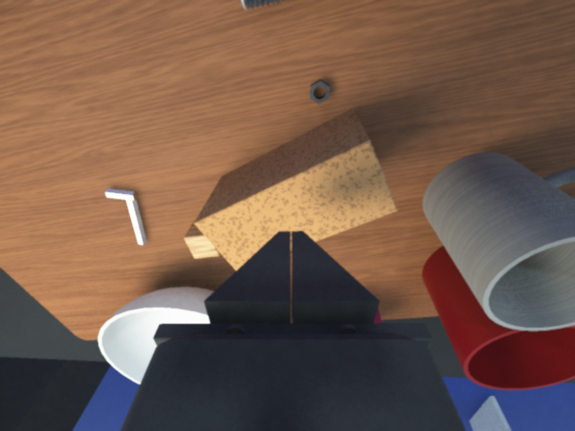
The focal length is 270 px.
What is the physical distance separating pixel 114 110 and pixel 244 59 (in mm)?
108

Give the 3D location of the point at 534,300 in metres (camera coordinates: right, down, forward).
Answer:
(0.160, 0.055, 0.177)

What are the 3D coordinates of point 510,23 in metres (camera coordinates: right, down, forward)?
(0.132, -0.113, 0.161)

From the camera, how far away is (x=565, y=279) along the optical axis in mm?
173

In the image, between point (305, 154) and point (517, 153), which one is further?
point (517, 153)

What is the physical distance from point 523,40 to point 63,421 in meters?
1.769

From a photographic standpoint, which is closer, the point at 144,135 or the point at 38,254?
the point at 144,135

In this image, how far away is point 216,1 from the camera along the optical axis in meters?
0.164

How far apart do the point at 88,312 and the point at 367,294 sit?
407 mm

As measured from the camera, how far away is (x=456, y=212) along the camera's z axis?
0.183 meters

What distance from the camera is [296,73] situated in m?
0.183

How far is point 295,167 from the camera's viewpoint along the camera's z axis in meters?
0.160

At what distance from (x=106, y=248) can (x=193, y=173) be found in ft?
0.473

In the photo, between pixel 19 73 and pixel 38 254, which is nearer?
pixel 19 73

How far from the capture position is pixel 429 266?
262mm

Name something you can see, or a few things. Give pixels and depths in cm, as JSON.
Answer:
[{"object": "box", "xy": [298, 190], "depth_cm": 15.5}, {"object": "mug", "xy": [504, 231], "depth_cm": 14.8}, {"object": "block", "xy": [199, 243], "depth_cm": 24.2}, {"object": "hex key", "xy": [133, 210], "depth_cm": 24.8}, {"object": "nut", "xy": [325, 94], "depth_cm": 18.3}]

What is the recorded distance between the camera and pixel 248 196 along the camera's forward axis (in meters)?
0.163

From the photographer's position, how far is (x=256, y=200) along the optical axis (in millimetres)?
161
